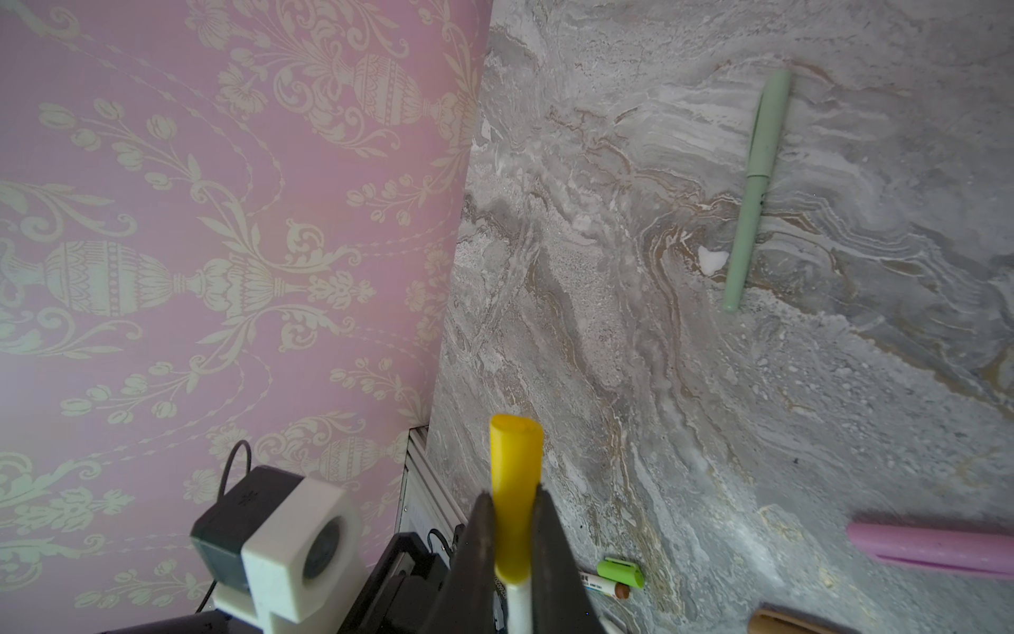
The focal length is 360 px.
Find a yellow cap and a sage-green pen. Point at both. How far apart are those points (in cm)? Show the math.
Yellow cap: at (515, 434), depth ≈ 8.3 cm
Sage-green pen: at (772, 104), depth ≈ 21.6 cm
Difference in the image plane ≈ 21.4 cm
Depth difference = 21.6 − 8.3 = 13.3 cm
Straight-line distance = √(difference in the image plane² + depth difference²) = √(21.4² + 13.3²) = 25.2 cm
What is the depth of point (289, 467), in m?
0.569
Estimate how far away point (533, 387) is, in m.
0.398
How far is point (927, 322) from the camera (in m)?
0.171
